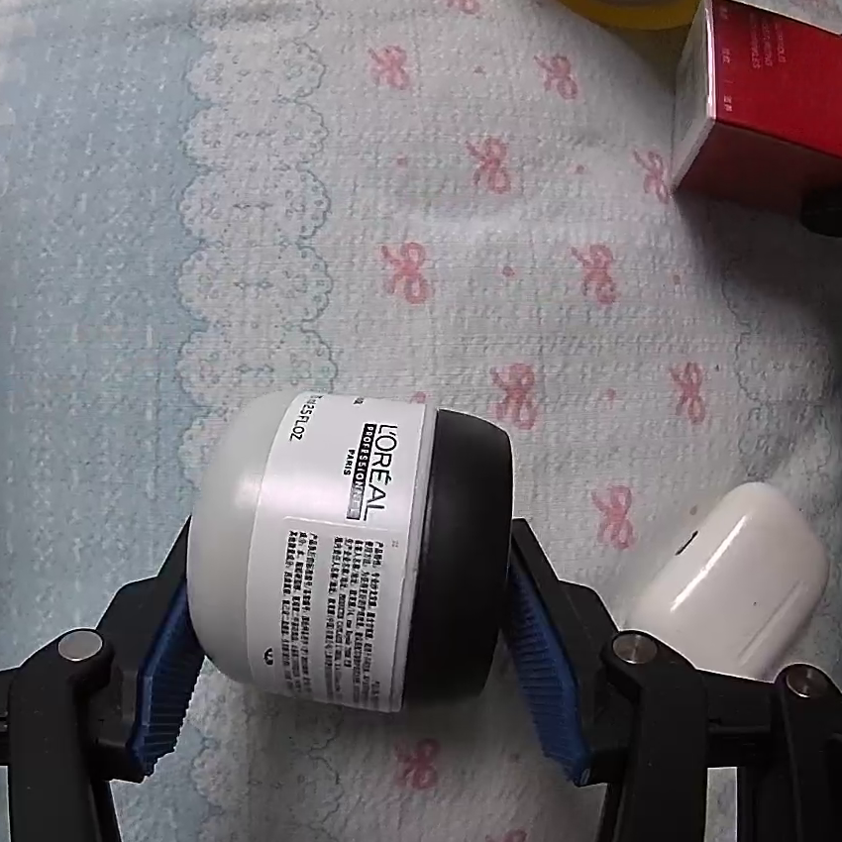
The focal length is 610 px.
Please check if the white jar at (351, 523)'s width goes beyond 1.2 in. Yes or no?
yes
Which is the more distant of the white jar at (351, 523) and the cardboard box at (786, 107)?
the cardboard box
